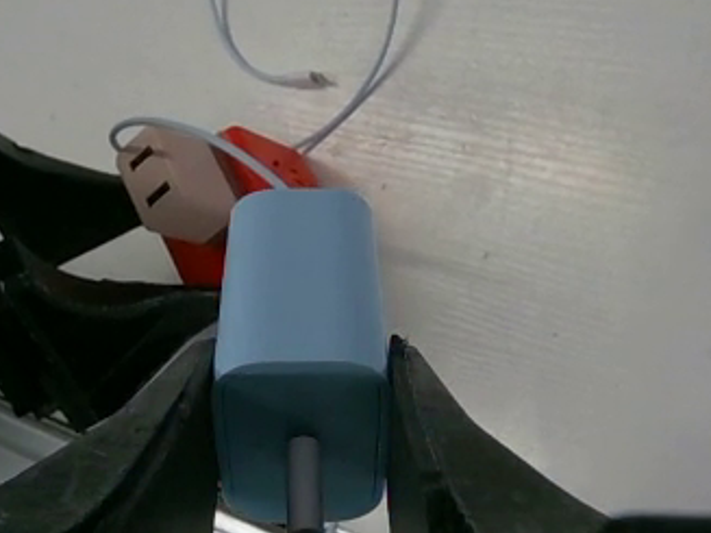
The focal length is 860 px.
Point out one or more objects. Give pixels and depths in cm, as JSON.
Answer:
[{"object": "pale blue rectangular plug", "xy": [301, 323], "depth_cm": 12.9}]

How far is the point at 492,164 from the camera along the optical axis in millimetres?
377

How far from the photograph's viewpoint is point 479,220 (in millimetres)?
378

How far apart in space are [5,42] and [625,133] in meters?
0.38

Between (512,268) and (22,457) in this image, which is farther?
(22,457)

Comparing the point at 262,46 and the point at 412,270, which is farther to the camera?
the point at 262,46

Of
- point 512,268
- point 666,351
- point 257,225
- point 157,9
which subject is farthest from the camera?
point 157,9

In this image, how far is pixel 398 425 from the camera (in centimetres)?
11.7

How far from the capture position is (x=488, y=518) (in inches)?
3.01

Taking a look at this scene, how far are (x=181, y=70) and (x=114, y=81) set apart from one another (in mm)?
49

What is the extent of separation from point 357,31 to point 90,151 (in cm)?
17.7

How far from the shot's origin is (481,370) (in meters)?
0.37

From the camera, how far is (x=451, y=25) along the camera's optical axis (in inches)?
15.43

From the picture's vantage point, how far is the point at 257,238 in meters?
0.14

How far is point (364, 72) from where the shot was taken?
41.0cm

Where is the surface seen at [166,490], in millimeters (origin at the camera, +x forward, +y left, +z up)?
(85, 19, -22)

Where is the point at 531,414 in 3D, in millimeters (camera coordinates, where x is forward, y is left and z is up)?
(361, -74, -62)
